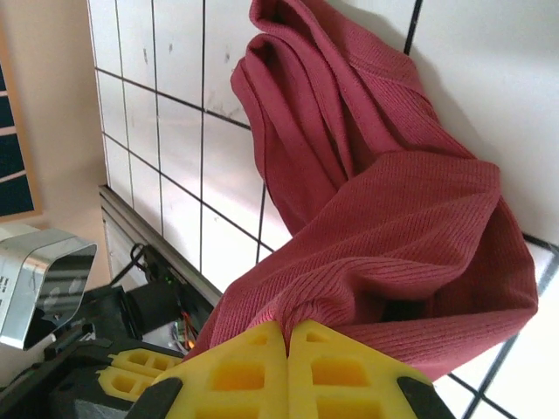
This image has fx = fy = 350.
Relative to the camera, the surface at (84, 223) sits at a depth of 67.0 cm.
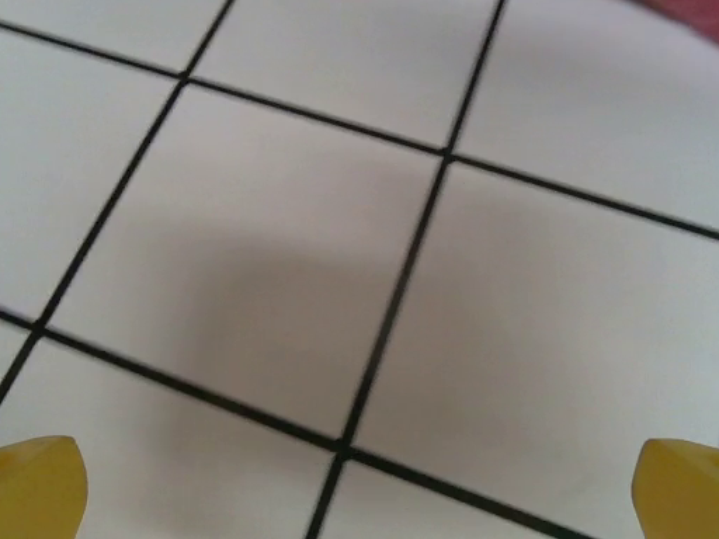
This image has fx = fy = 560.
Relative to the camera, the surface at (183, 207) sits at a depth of 18.2 cm.
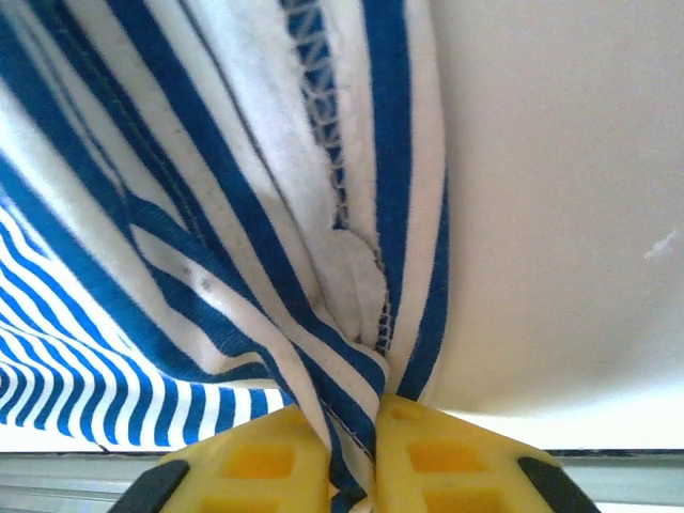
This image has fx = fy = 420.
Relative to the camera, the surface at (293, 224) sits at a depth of 7.2 cm.
